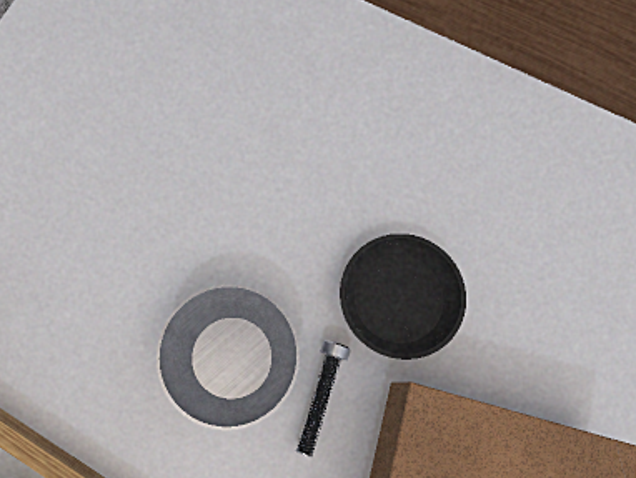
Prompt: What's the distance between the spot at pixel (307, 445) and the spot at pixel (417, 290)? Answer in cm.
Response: 12.1

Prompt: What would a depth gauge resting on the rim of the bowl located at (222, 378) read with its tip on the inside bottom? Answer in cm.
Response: 3.2

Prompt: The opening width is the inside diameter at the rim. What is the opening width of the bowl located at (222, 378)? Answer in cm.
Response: 8.1

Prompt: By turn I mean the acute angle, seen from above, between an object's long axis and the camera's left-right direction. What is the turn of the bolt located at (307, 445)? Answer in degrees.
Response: 73

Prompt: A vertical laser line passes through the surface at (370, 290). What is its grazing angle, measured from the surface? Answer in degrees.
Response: 90

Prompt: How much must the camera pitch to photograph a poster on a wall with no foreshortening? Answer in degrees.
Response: 76

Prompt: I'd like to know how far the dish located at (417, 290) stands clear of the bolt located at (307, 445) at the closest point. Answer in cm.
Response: 0.8

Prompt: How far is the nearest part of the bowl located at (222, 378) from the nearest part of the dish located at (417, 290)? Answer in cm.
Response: 3.5

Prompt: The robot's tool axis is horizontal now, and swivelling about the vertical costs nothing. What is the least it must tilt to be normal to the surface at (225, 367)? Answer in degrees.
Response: 90

